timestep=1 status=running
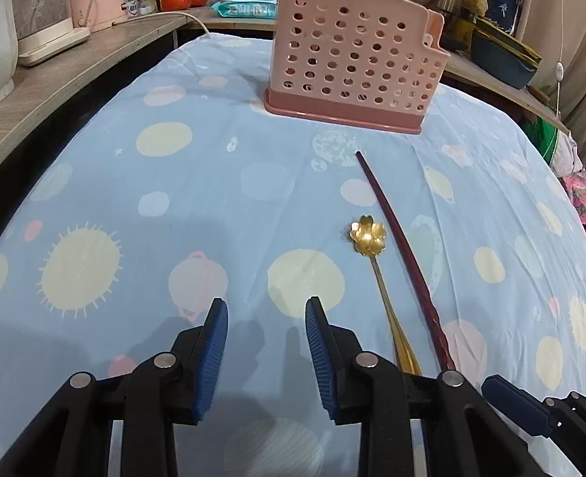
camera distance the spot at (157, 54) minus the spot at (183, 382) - 350 mm
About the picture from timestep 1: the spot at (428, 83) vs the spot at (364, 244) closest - the spot at (364, 244)
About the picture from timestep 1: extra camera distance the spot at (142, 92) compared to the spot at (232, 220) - 89 mm
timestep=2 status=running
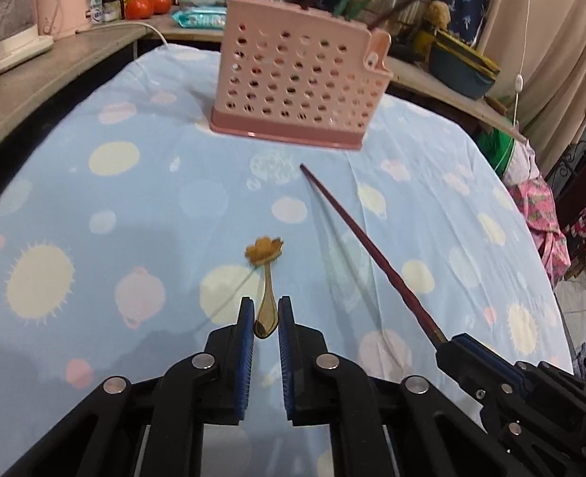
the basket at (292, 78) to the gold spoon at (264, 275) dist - 193 mm
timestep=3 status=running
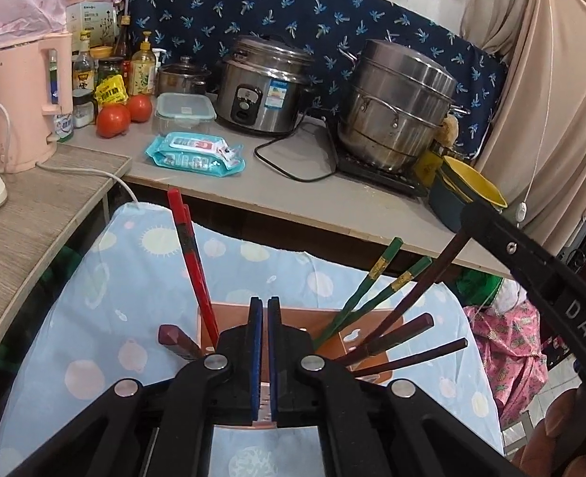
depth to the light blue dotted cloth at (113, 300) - 309 mm
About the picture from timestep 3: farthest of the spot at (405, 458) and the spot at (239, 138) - the spot at (239, 138)
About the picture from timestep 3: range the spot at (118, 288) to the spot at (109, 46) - 890 mm
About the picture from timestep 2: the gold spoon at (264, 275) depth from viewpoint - 205 mm
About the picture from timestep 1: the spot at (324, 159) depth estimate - 243 mm
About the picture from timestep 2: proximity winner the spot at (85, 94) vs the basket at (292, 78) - the basket at (292, 78)
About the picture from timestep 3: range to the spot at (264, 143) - 754 mm
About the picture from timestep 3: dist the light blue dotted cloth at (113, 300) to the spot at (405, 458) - 362 mm
